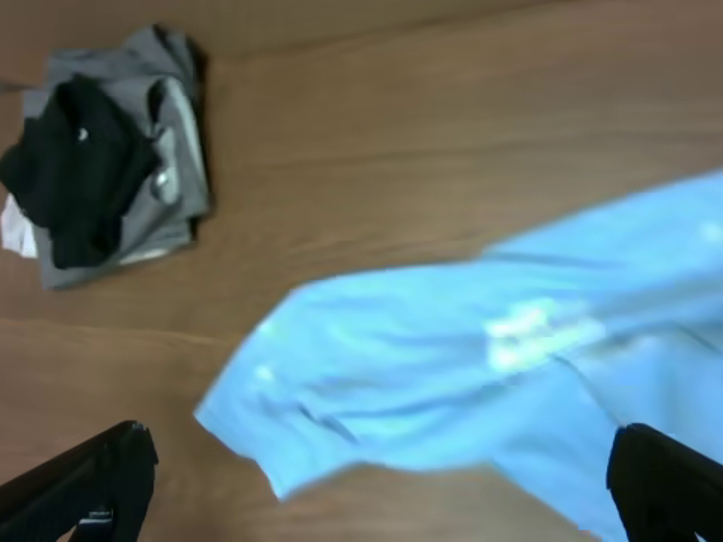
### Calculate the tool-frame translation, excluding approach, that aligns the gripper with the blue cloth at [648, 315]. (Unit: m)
The gripper should go 0.231 m right and 0.142 m down.

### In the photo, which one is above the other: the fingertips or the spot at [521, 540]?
The fingertips appear above the spot at [521, 540] in the photo.

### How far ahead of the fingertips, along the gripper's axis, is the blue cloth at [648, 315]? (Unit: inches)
That'd be 11.8 in.

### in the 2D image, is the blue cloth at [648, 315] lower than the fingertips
No.

